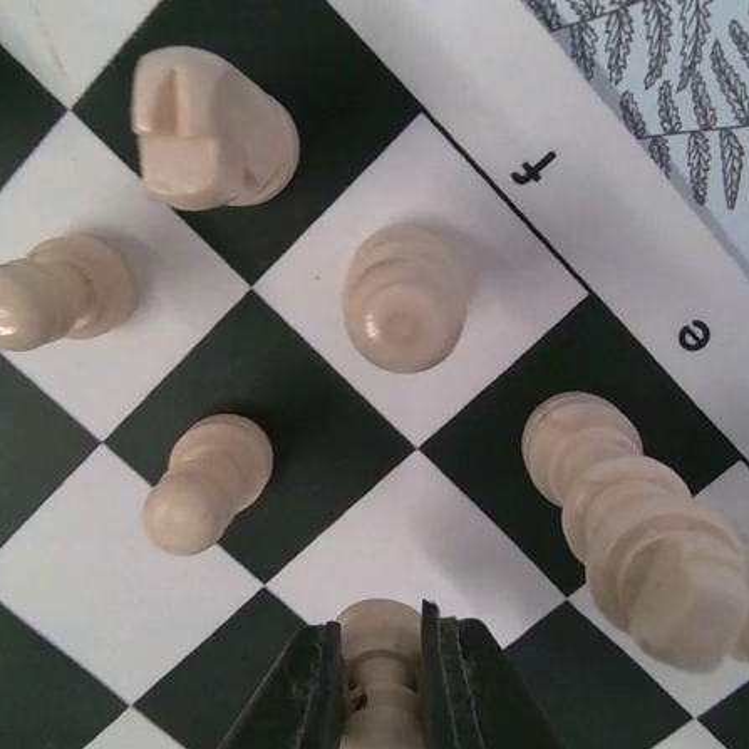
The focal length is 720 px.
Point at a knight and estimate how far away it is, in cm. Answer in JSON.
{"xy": [210, 126], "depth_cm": 7.2}
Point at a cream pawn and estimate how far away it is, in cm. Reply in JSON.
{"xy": [386, 738], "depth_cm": 8.3}
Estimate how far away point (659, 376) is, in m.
0.11
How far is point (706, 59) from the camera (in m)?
0.10
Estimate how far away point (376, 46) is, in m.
0.10
